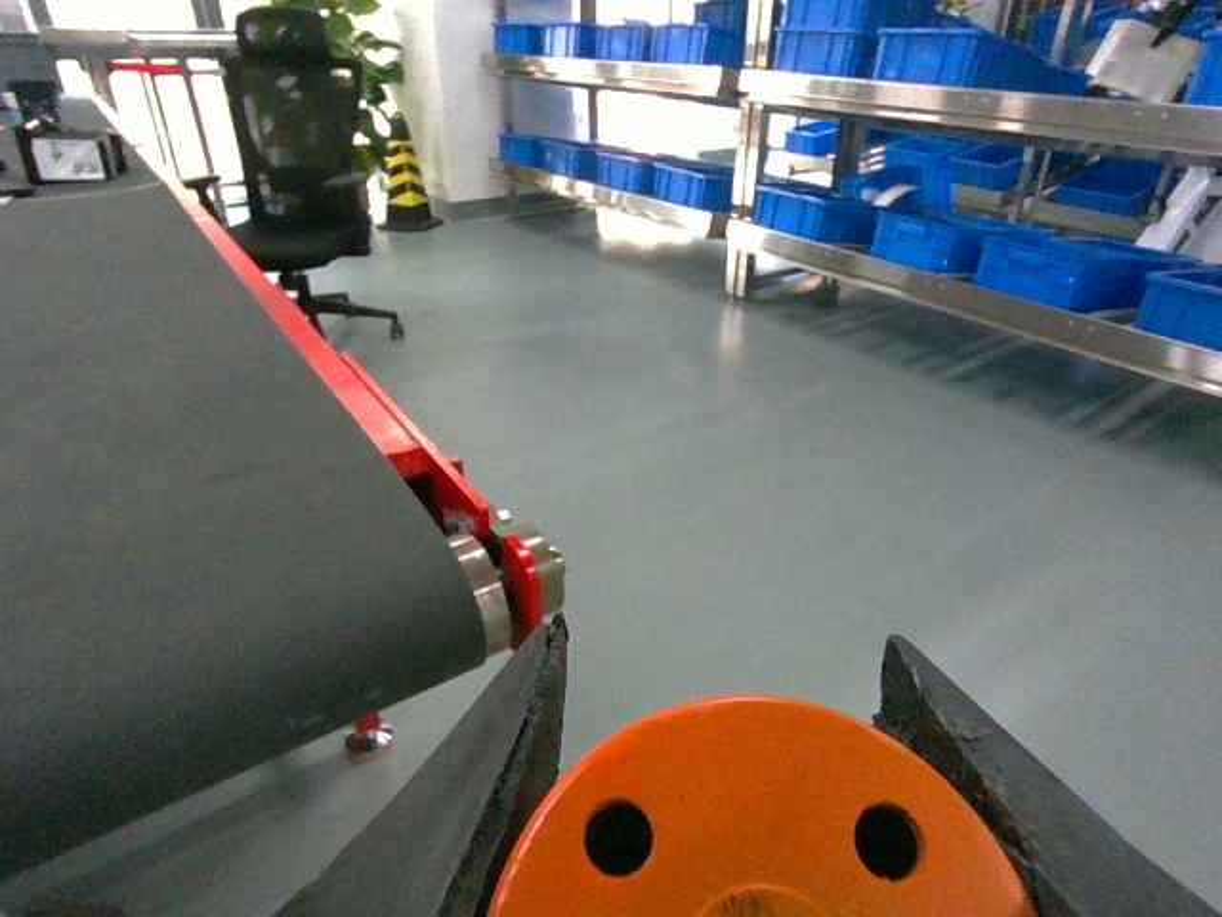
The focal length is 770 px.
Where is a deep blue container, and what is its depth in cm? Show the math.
Position in the image: (1180, 306)
Edges: (1178, 272), (1178, 339)
Size in the image = 339 - 272 = 67 px
True size ≈ 18.0 cm
Depth = focal length × true size / size in the image = 770 × 18.0 / 67 = 206.9 cm
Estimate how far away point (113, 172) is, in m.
1.48
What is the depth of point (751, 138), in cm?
302.0
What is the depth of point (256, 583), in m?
0.45
